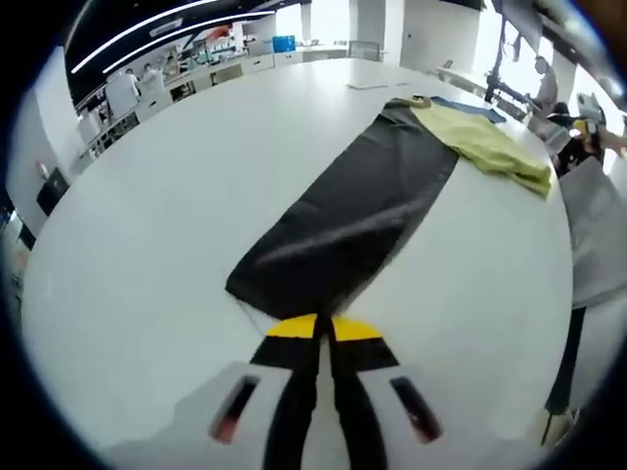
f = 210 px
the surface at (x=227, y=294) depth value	5.4 inches
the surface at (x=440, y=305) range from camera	5.0 inches
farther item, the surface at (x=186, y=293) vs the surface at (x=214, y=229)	the surface at (x=214, y=229)
